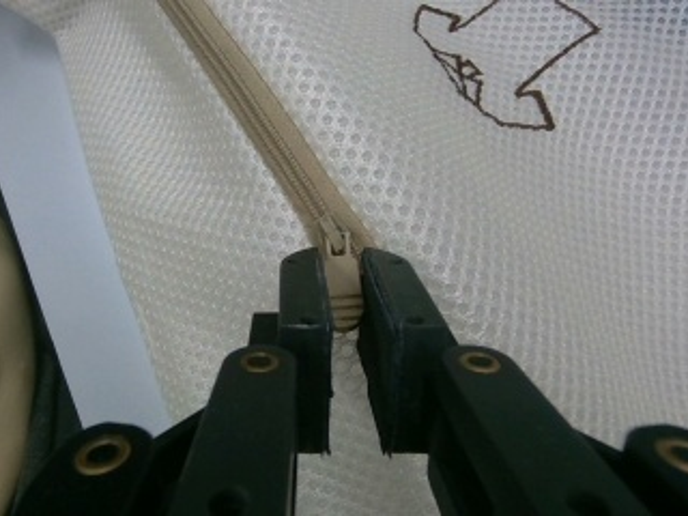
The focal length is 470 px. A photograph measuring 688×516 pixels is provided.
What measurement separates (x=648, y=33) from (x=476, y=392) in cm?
17.7

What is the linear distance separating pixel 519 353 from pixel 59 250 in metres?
0.14

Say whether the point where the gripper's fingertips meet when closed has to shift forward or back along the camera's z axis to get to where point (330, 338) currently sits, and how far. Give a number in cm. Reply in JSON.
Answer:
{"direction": "back", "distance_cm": 3.7}

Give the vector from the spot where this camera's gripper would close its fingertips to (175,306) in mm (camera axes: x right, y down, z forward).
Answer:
(-42, 6, 5)

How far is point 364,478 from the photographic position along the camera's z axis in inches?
3.78

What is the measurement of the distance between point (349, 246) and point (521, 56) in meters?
0.12

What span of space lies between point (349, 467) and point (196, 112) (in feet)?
0.32

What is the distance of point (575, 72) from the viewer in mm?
174

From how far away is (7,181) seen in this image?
157mm

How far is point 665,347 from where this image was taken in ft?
0.48

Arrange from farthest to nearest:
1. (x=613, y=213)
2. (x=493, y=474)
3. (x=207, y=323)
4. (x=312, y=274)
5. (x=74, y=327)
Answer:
(x=613, y=213), (x=74, y=327), (x=207, y=323), (x=312, y=274), (x=493, y=474)

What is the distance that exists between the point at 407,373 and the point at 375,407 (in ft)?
0.04

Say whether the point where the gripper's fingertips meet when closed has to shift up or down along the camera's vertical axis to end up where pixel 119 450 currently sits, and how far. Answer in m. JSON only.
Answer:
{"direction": "down", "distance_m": 0.017}

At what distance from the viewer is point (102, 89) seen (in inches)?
6.03

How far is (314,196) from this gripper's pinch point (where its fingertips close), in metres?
0.02

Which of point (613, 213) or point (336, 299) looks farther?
point (613, 213)

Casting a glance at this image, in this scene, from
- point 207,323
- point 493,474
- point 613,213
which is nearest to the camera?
point 493,474

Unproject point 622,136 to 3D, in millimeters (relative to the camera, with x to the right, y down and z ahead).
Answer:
(96, -42, 171)

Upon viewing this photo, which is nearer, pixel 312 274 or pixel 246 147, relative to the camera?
pixel 312 274

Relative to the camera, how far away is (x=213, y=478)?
48mm

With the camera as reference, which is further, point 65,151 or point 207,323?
point 65,151

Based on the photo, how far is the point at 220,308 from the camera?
0.360 ft

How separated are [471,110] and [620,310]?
0.08 metres

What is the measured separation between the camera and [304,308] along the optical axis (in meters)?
0.08

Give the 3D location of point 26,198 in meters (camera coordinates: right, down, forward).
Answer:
(-0.112, -0.021, 0.154)

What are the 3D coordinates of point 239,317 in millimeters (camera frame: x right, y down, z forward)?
(-24, 14, 107)

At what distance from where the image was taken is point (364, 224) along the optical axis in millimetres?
101
